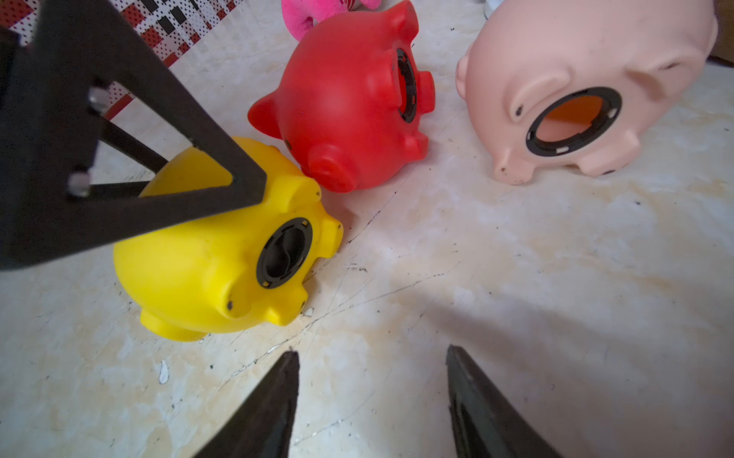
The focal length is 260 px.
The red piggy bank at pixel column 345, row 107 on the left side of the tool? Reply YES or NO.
YES
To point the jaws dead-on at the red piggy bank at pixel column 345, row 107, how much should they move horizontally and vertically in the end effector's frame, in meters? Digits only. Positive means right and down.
(-0.015, -0.078)
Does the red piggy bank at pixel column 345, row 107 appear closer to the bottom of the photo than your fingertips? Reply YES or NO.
NO
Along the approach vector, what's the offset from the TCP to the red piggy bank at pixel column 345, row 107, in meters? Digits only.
0.101
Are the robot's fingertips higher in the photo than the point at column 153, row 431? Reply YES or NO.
YES
